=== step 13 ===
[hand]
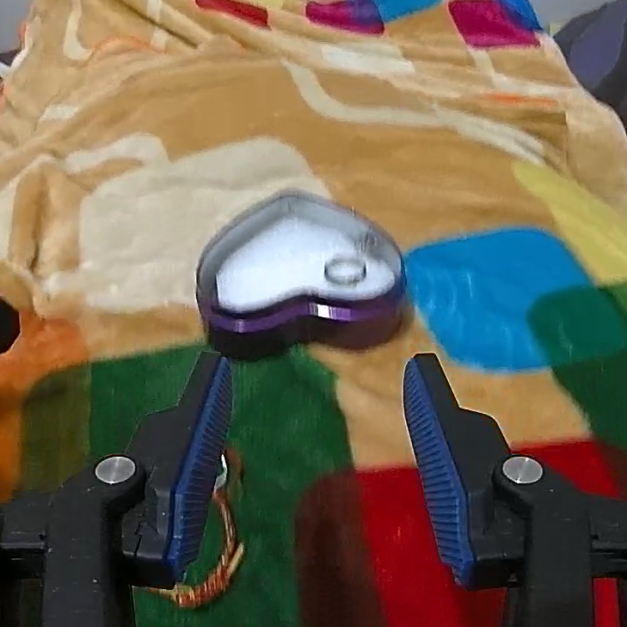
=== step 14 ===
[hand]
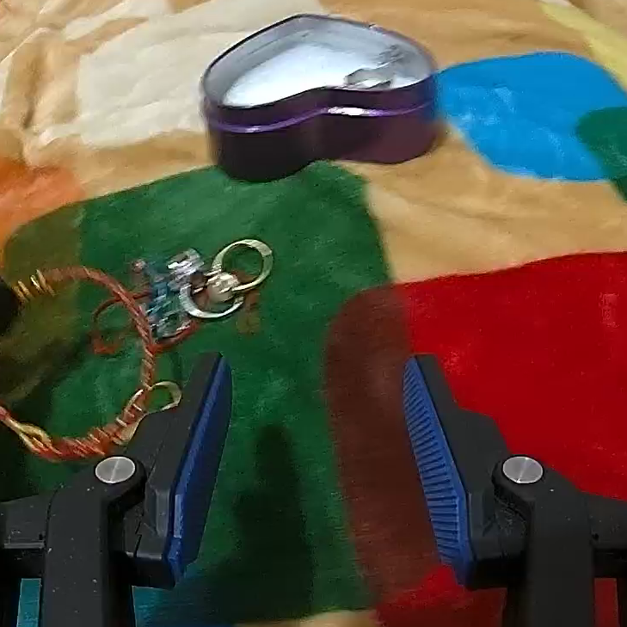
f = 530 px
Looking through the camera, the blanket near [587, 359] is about 6 inches away.
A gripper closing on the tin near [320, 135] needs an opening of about 4 inches.
